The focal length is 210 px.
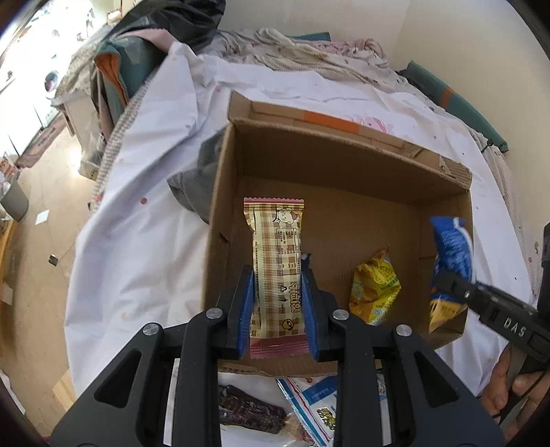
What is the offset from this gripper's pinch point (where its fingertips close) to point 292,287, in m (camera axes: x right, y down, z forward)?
(0.009, 0.003, -0.017)

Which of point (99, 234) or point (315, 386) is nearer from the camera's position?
point (315, 386)

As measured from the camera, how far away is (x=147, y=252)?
8.94 inches

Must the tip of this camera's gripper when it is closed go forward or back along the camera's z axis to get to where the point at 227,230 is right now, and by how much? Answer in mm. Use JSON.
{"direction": "forward", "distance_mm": 70}

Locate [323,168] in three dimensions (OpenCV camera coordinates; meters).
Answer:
(0.048, -0.053, 0.206)

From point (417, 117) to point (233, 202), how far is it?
721 mm

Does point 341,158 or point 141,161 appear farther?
point 141,161

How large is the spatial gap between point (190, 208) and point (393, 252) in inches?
10.97

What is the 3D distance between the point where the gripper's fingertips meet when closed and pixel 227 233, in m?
0.089

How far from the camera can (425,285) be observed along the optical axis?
23.7 centimetres

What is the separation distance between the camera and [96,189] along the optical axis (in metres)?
0.270

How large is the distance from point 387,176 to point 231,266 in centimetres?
19.4

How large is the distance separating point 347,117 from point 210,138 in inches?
13.88

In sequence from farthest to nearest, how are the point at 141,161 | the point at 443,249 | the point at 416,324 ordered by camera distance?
the point at 141,161 > the point at 416,324 > the point at 443,249

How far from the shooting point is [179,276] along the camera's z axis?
8.81 inches

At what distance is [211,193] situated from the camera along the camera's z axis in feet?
0.816

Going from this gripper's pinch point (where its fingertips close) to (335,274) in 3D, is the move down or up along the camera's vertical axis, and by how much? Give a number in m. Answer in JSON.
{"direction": "down", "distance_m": 0.028}

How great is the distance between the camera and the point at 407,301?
9.55 inches

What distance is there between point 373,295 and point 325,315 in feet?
0.463

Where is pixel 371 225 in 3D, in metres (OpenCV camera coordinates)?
(0.124, 0.006, 0.256)

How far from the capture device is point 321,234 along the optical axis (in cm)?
24.4

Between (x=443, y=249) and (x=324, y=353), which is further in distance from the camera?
(x=443, y=249)

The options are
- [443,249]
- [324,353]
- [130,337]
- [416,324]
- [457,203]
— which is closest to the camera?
[324,353]

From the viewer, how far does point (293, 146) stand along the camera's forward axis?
6.80 inches

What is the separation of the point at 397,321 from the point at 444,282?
12.4cm

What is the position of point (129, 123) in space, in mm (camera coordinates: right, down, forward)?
(-271, -179, 293)

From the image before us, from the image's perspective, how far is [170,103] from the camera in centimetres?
32.8
